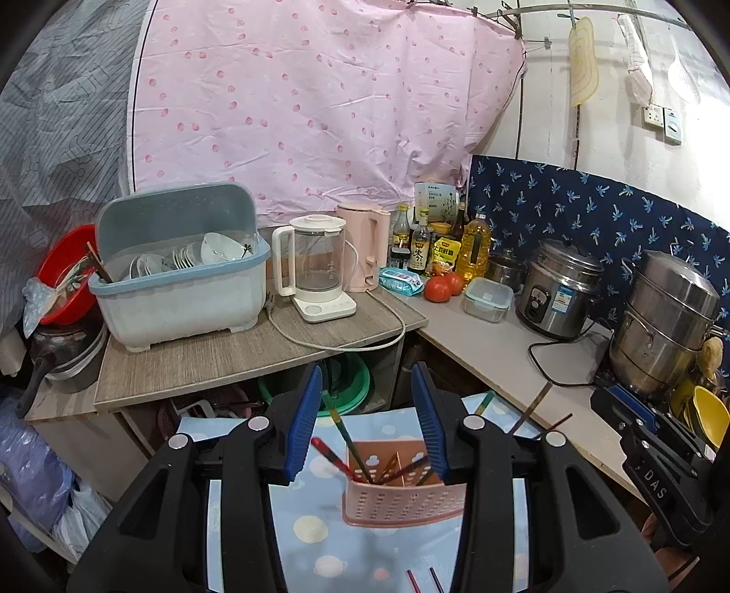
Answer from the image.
Weighing the point at (x=170, y=258) against the blue dotted cloth @ (x=310, y=516) for camera distance, the nearer is the blue dotted cloth @ (x=310, y=516).
Taking depth into account, the point at (x=404, y=184) and the pink utensil caddy @ (x=402, y=497) are 105.0cm apart.
The 3D distance between the blue dotted cloth @ (x=310, y=516) and the point at (x=170, y=258) comes to 66.0cm.
